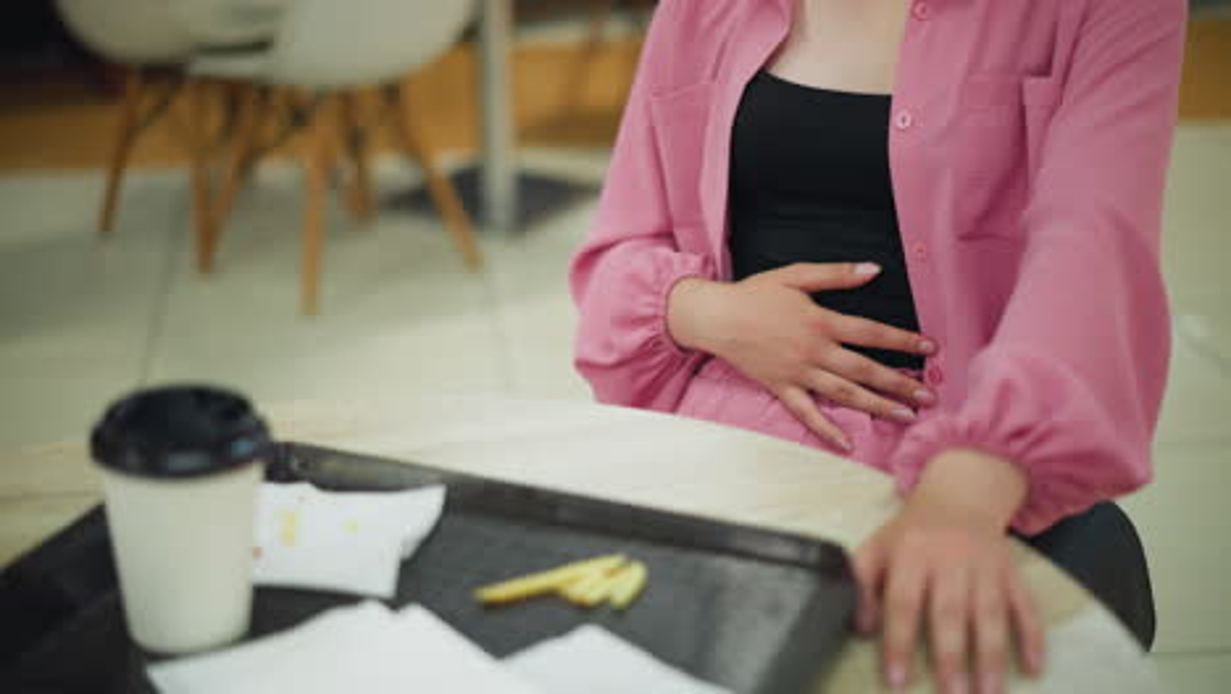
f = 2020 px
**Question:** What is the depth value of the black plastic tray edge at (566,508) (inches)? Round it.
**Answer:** 44 inches

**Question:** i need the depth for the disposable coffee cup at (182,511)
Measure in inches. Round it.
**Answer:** 39 inches

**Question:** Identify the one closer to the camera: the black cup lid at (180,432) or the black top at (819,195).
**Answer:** the black cup lid

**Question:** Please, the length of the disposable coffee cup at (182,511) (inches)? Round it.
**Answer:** 5 inches

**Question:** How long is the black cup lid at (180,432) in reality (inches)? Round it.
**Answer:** 3 inches

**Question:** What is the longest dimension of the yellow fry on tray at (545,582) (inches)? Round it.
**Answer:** 3 inches

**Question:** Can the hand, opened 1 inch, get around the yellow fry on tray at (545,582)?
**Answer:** yes

